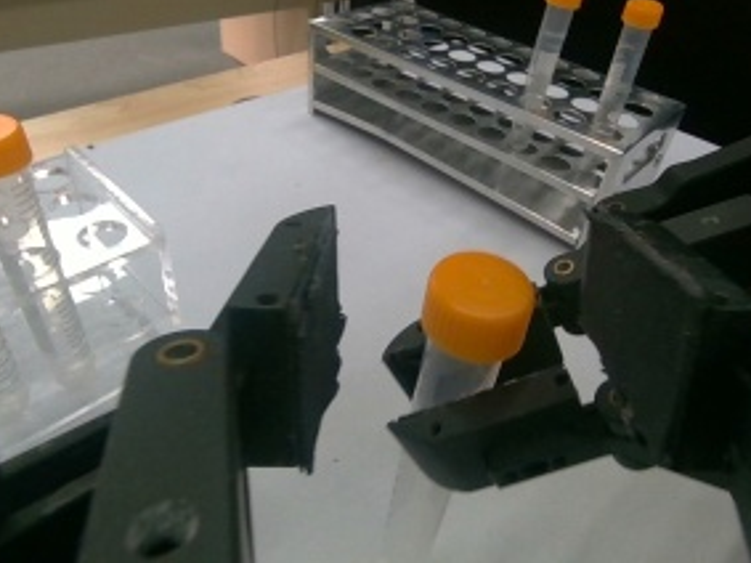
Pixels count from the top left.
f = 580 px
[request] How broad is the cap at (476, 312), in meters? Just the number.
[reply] 0.020
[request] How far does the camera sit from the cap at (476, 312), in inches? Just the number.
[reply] 4.2
